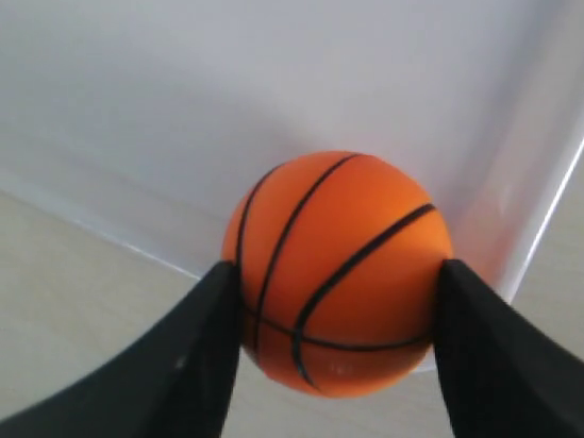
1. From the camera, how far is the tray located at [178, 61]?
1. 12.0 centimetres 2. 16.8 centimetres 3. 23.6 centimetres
2
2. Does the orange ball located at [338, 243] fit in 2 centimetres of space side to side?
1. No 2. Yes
1
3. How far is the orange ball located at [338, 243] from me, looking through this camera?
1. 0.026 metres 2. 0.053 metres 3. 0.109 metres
3
